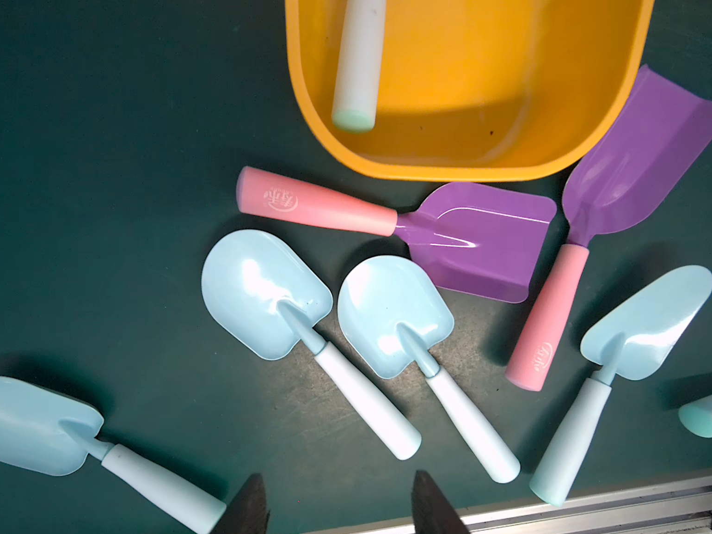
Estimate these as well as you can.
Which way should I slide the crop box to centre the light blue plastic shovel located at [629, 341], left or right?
right
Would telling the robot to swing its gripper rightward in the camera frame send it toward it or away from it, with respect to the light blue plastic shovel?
toward it
